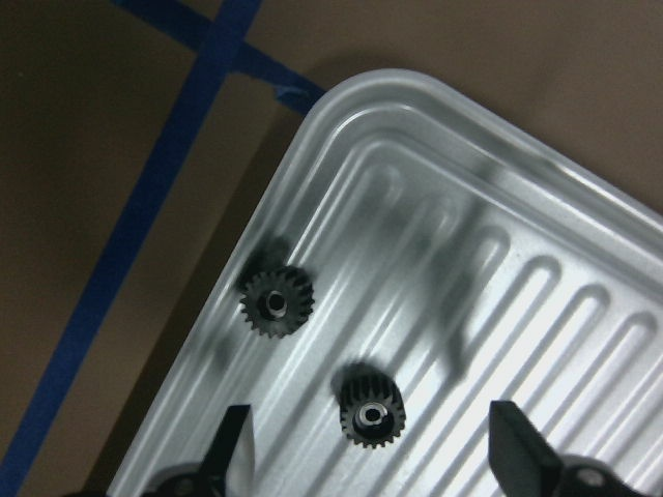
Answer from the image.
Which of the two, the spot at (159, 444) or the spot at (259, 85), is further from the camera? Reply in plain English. The spot at (159, 444), it's more distant.
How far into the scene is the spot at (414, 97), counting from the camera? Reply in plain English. It's roughly 14.1 centimetres from the lens.
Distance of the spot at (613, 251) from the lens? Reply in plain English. Somewhere near 15.6 centimetres.
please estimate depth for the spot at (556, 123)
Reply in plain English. It's about 15.0 centimetres away.
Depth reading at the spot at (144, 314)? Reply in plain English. The camera is 16.2 centimetres from the spot at (144, 314).
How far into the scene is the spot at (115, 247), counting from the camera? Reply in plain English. It's about 15.7 centimetres away.
